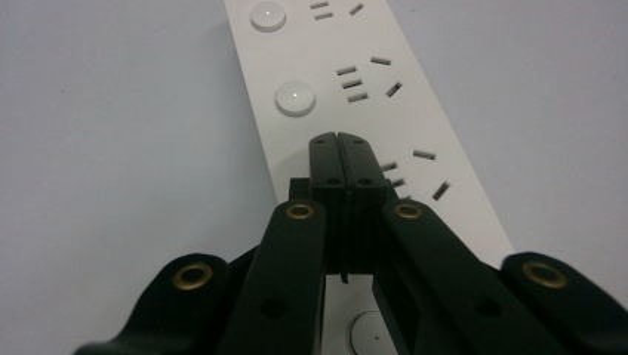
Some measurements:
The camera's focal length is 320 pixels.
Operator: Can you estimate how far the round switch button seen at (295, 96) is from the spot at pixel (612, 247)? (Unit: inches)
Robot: approximately 5.6 in
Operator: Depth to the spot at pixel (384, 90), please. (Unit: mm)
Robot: approximately 123 mm
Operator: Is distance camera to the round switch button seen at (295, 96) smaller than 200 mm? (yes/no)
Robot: yes
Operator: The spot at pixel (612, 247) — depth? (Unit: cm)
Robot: approximately 13.0 cm
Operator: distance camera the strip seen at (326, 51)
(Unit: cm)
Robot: approximately 13.0 cm
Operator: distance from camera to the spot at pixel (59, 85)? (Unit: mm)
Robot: approximately 161 mm
